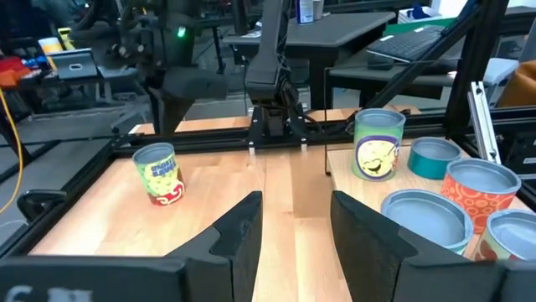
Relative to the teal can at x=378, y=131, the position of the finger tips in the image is lower.
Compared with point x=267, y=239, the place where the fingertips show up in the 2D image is higher.
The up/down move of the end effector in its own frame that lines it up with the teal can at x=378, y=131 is 1.4 inches down.
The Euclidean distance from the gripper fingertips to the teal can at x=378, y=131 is 10.7 inches.
